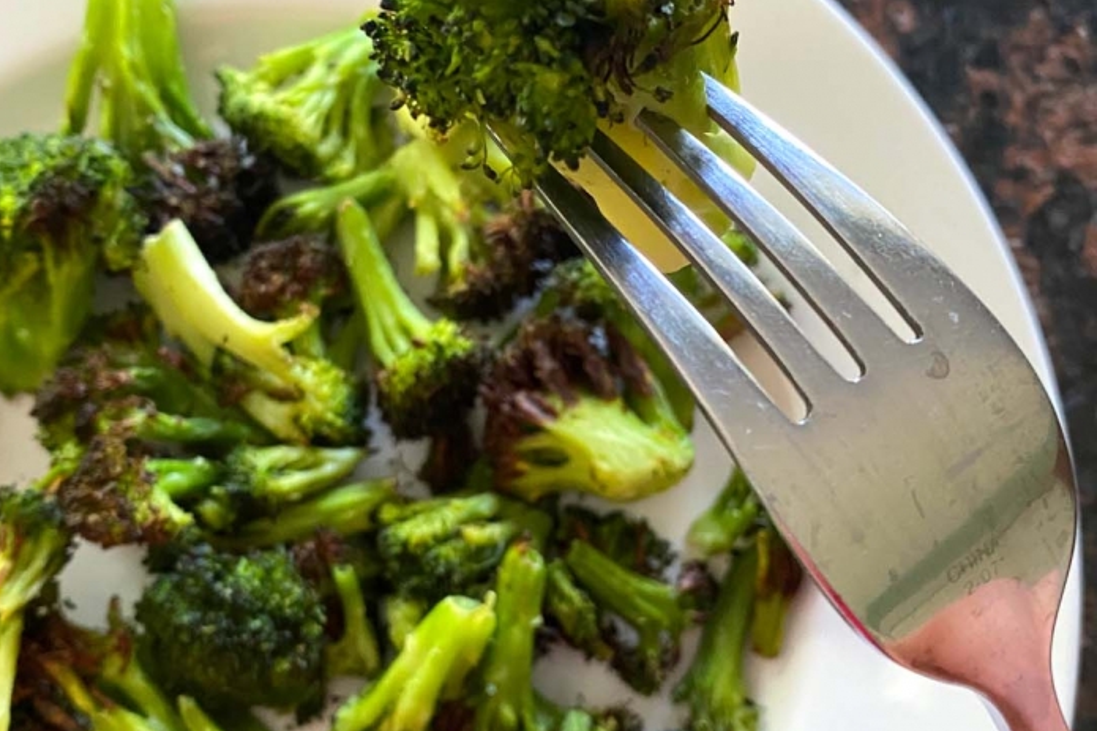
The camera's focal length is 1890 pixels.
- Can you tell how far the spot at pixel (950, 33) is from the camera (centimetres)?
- 29 centimetres
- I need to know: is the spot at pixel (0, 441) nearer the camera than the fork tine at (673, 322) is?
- no
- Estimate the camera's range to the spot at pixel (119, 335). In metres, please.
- 0.26 metres
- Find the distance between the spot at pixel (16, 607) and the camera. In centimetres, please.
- 24 centimetres
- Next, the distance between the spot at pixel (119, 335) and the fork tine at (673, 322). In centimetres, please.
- 10 centimetres
